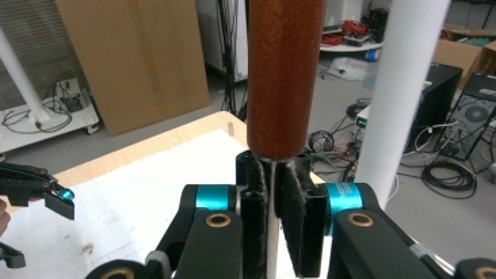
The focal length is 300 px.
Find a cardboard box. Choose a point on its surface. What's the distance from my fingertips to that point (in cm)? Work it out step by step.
Where the fingertips would meet: pixel (263, 179), depth ≈ 11.2 cm
Cardboard box: pixel (134, 37), depth ≈ 169.5 cm
Ahead = object depth − fingertip depth = 169.5 − 11.2 = 158.3 cm
Right of the fingertips ≈ -61.8 cm
Down from the fingertips ≈ -72.7 cm
Total distance = √(ahead² + right² + down²) = √(158.3² + (-61.8)² + (-72.7)²) = 184.8 cm
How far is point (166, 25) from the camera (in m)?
1.75
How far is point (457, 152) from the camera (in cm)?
146.5
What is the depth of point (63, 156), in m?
1.78
